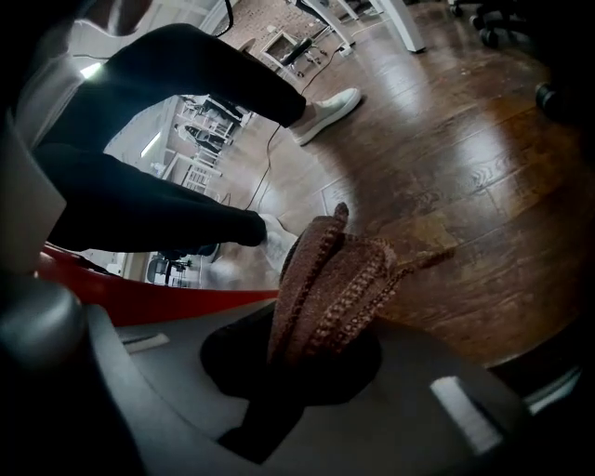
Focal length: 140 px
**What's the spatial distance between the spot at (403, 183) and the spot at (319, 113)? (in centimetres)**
35.8 centimetres.

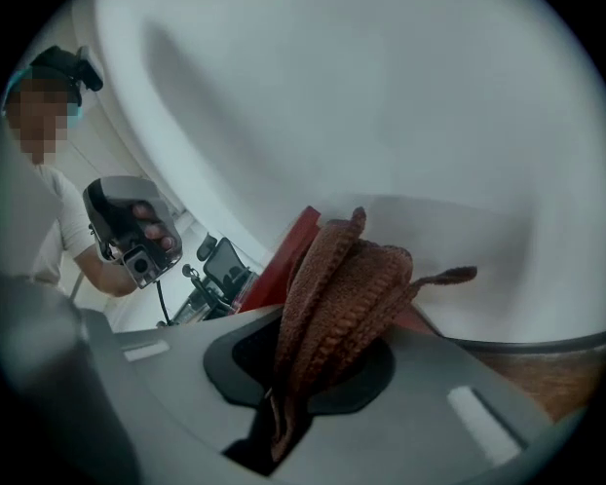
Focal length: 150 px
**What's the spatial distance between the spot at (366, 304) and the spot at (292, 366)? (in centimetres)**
5.7 centimetres.

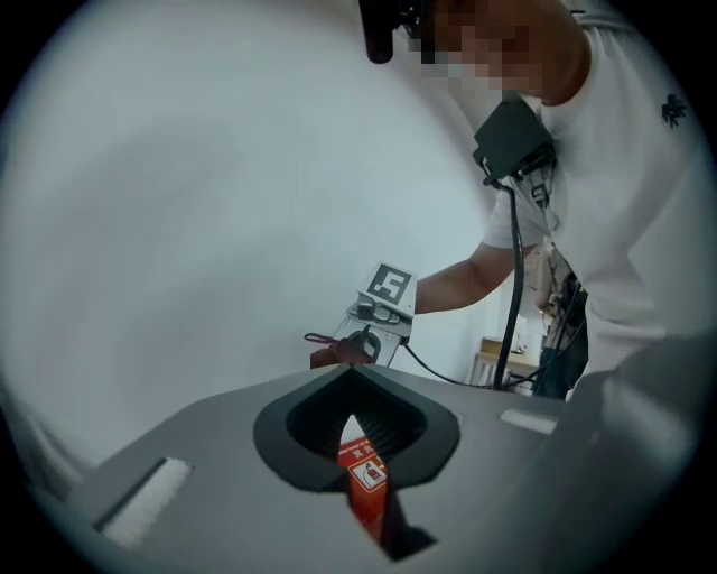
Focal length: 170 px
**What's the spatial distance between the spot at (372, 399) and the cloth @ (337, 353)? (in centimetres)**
11.3 centimetres.

